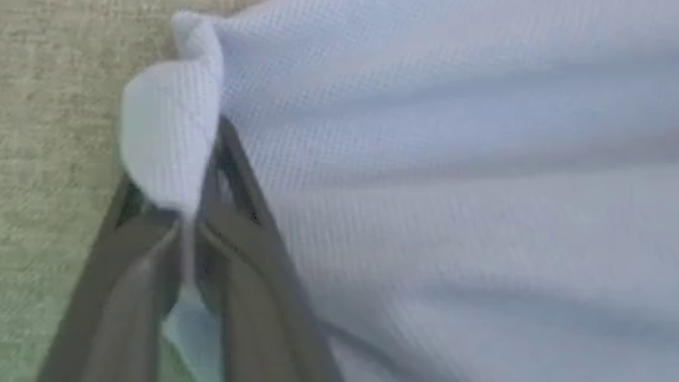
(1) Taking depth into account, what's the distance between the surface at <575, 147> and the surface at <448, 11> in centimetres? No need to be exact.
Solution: 4 cm
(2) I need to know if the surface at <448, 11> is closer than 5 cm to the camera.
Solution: no
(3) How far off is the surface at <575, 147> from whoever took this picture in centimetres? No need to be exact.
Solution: 13 cm
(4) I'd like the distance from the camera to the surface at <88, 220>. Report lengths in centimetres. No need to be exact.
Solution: 9 cm
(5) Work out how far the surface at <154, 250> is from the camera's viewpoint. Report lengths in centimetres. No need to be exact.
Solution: 8 cm
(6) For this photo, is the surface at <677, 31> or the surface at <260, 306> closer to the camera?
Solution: the surface at <260, 306>
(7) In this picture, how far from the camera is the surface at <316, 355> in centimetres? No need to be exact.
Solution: 7 cm
